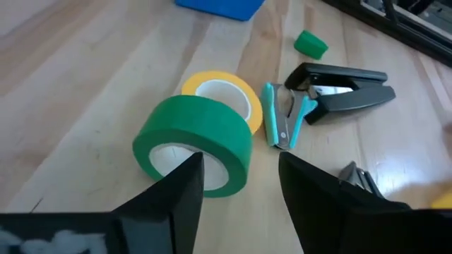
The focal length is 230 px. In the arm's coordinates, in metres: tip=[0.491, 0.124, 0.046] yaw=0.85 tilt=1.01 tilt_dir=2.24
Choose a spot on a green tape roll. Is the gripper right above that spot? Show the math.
Green tape roll: pixel (198, 141)
Where the gripper would land: (238, 176)
Offset right in the image: about -0.024 m
Offset up in the image: about 0.008 m
Image right, in the arm's axes = (cos(yaw), sin(yaw)) = (cos(0.85), sin(0.85)) = (0.660, 0.751)
Image up, in the arm's axes = (-sin(yaw), cos(yaw)) = (-0.751, 0.660)
Move = offset right * image right + offset up * image up = -0.024 * (0.660, 0.751) + 0.008 * (-0.751, 0.660) = (-0.022, -0.013) m
New position = tip + move = (0.491, 0.124) + (-0.022, -0.013) = (0.469, 0.111) m
Distance to move = sqrt((-0.022)^2 + (-0.013)^2) = 0.026 m
Lined up (within 0.02 m)? 0.026 >= 0.02, so no
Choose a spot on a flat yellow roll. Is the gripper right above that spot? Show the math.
Flat yellow roll: pixel (229, 95)
Where the gripper would land: (238, 176)
Offset right in the image: about 0.004 m
Offset up in the image: about 0.078 m
Image right, in the arm's axes = (cos(yaw), sin(yaw)) = (cos(0.85), sin(0.85)) = (0.660, 0.751)
Image up, in the arm's axes = (-sin(yaw), cos(yaw)) = (-0.751, 0.660)
Move = offset right * image right + offset up * image up = 0.004 * (0.660, 0.751) + 0.078 * (-0.751, 0.660) = (-0.056, 0.054) m
New position = tip + move = (0.491, 0.124) + (-0.056, 0.054) = (0.435, 0.178) m
Distance to move = sqrt((-0.056)^2 + 0.054^2) = 0.078 m
Lined up (within 0.02 m)? 0.078 >= 0.02, so no
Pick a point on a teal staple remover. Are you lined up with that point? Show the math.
Teal staple remover: pixel (283, 123)
Where the gripper would land: (238, 176)
Offset right in the image: about 0.050 m
Offset up in the image: about 0.063 m
Image right, in the arm's axes = (cos(yaw), sin(yaw)) = (cos(0.85), sin(0.85)) = (0.660, 0.751)
Image up, in the arm's axes = (-sin(yaw), cos(yaw)) = (-0.751, 0.660)
Move = offset right * image right + offset up * image up = 0.050 * (0.660, 0.751) + 0.063 * (-0.751, 0.660) = (-0.014, 0.079) m
New position = tip + move = (0.491, 0.124) + (-0.014, 0.079) = (0.477, 0.203) m
Distance to move = sqrt((-0.014)^2 + 0.079^2) = 0.080 m
Lined up (within 0.02 m)? 0.080 >= 0.02, so no
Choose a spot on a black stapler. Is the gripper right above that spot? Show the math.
Black stapler: pixel (346, 81)
Where the gripper would land: (238, 176)
Offset right in the image: about 0.124 m
Offset up in the image: about 0.124 m
Image right, in the arm's axes = (cos(yaw), sin(yaw)) = (cos(0.85), sin(0.85)) = (0.660, 0.751)
Image up, in the arm's axes = (-sin(yaw), cos(yaw)) = (-0.751, 0.660)
Move = offset right * image right + offset up * image up = 0.124 * (0.660, 0.751) + 0.124 * (-0.751, 0.660) = (-0.011, 0.175) m
New position = tip + move = (0.491, 0.124) + (-0.011, 0.175) = (0.480, 0.299) m
Distance to move = sqrt((-0.011)^2 + 0.175^2) = 0.175 m
Lined up (within 0.02 m)? 0.175 >= 0.02, so no
